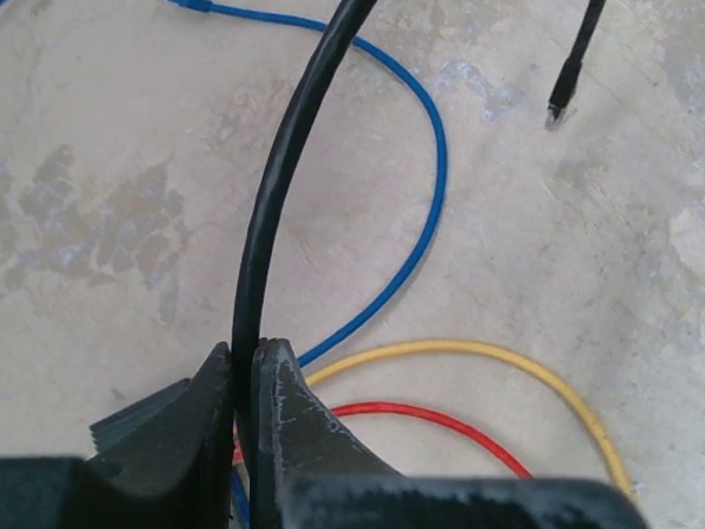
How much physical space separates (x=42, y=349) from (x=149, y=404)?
0.351 feet

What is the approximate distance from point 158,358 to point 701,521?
0.977 ft

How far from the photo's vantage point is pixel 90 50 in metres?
0.449

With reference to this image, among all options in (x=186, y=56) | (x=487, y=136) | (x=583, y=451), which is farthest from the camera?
(x=186, y=56)

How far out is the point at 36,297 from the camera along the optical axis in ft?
1.278

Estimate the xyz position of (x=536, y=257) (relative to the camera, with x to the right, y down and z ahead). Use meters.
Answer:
(0.102, -0.004, 0.349)

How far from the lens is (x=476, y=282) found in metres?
0.349

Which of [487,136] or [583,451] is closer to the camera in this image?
[583,451]

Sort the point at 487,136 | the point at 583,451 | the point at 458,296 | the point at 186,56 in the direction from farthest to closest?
the point at 186,56 → the point at 487,136 → the point at 458,296 → the point at 583,451

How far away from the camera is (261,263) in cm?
12.7

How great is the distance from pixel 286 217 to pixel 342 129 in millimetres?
69

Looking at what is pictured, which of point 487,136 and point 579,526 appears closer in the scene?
point 579,526

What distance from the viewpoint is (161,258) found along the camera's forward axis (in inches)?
15.10

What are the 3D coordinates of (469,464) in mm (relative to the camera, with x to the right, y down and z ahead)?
(60, 104, 320)

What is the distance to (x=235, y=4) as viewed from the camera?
0.440 meters

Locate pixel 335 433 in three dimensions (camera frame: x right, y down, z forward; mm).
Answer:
(-3, 25, 89)

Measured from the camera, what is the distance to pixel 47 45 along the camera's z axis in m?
0.460

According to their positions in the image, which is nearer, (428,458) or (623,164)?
(428,458)

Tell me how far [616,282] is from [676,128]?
10.0 cm

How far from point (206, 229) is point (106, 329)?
9.2 centimetres

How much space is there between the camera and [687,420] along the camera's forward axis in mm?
313

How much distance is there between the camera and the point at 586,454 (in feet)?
1.032

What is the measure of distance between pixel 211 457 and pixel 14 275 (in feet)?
1.277
